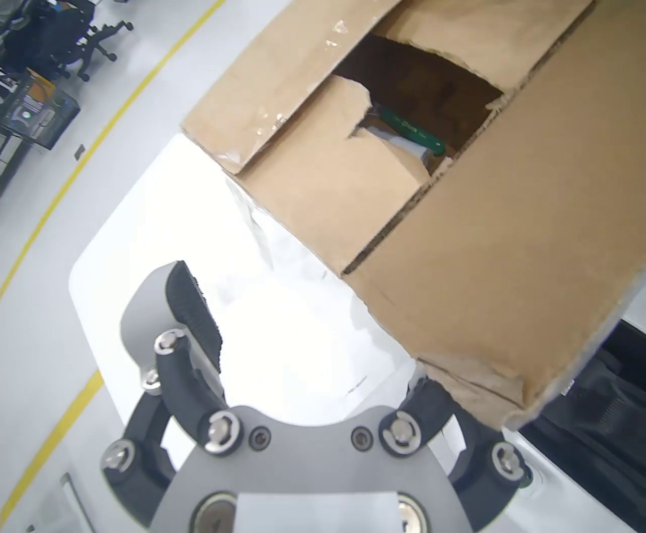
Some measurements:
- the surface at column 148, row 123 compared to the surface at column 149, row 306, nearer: The surface at column 149, row 306.
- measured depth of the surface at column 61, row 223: 160.5 centimeters.
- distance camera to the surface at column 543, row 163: 11.8 centimeters.
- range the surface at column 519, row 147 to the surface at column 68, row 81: 357.9 centimeters.
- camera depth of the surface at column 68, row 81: 203.6 centimeters.
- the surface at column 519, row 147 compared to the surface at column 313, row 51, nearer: The surface at column 519, row 147.
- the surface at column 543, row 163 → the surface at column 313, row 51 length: 20.3 centimeters.
